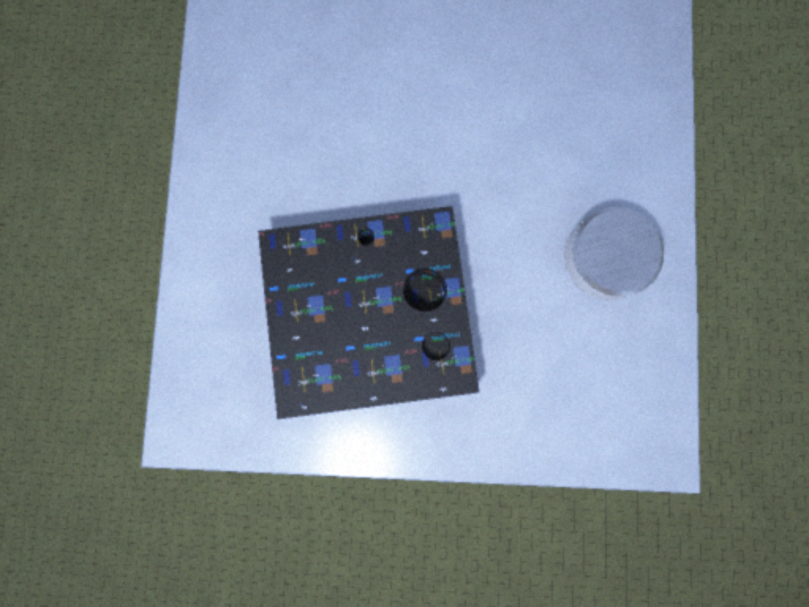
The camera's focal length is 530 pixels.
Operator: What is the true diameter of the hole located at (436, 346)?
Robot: 1 in.
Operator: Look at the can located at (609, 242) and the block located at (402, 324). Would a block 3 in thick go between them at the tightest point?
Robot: Yes.
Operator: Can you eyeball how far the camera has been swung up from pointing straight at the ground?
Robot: 6°.
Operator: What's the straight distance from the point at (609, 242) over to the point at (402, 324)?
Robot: 8 in.
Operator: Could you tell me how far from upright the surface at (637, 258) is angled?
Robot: 90°.
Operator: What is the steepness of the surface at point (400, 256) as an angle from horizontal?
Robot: 0°.
